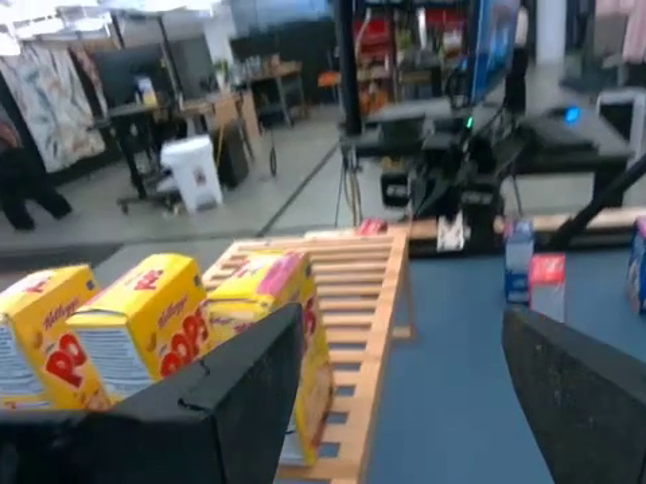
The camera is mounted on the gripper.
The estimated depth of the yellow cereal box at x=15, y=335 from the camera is 25.9 centimeters.
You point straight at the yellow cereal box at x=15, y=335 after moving 22.0 centimeters left and 8.3 centimeters down.
